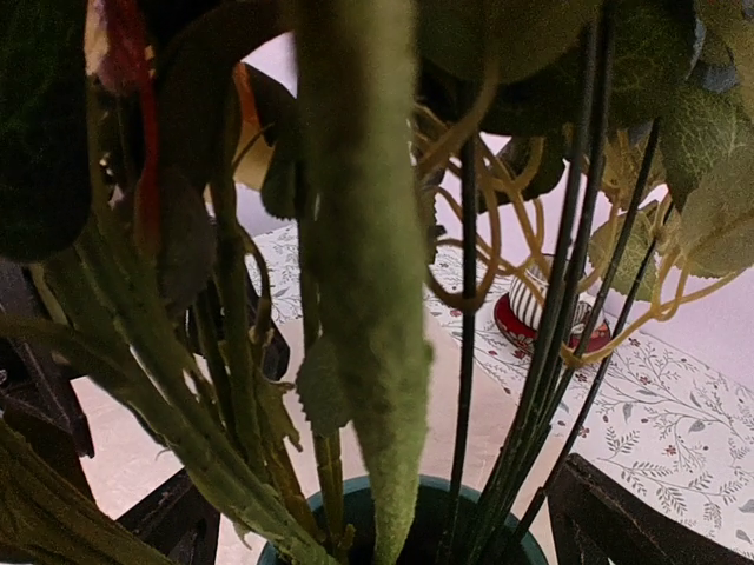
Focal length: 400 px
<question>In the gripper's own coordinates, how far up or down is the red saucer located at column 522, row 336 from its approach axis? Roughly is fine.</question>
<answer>down 17 cm</answer>
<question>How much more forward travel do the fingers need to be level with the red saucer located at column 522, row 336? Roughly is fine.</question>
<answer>about 33 cm</answer>
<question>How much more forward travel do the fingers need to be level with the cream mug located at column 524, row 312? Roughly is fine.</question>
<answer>about 34 cm</answer>
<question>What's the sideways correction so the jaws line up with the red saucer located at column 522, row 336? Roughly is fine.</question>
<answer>right 17 cm</answer>
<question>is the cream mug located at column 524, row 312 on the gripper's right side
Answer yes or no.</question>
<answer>yes</answer>
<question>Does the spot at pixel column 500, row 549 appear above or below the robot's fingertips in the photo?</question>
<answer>below</answer>
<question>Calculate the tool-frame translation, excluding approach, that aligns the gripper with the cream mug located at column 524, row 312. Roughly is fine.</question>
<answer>right 17 cm; down 14 cm</answer>
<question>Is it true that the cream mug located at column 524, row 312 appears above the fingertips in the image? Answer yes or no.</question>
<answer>yes</answer>
